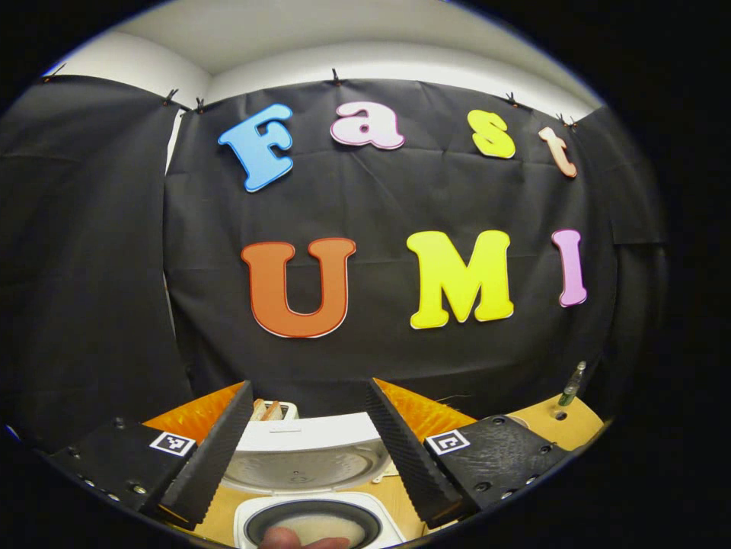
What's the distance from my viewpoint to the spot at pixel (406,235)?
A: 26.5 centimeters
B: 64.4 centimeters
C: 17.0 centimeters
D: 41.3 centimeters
B
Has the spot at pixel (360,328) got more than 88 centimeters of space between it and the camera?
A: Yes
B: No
B
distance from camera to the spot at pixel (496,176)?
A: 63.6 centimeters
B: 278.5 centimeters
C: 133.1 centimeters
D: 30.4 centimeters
A
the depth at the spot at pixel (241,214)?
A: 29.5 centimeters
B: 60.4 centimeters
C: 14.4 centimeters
B
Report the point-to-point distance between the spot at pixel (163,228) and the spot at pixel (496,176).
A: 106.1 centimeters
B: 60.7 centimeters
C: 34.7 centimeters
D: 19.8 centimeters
A
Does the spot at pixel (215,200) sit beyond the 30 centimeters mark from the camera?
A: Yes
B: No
A
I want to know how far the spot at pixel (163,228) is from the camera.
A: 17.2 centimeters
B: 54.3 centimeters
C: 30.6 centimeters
B
